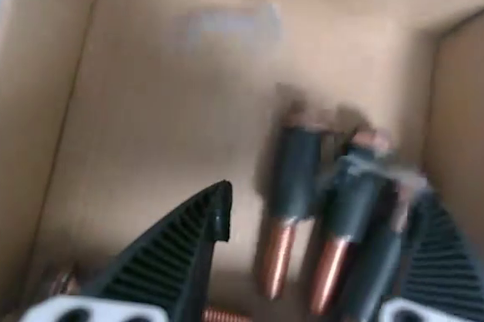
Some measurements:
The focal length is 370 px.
The object referred to as the copper bolt at pixel (276, 257) is roughly 2.9 centimetres long.
